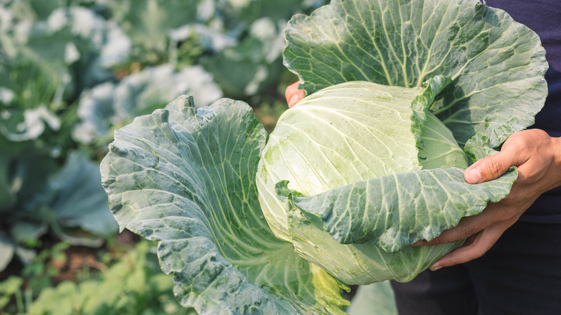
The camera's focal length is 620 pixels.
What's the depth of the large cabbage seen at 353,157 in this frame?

~69.6 centimetres

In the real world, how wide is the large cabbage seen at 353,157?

~21.9 centimetres

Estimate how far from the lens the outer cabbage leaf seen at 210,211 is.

~73.0 centimetres

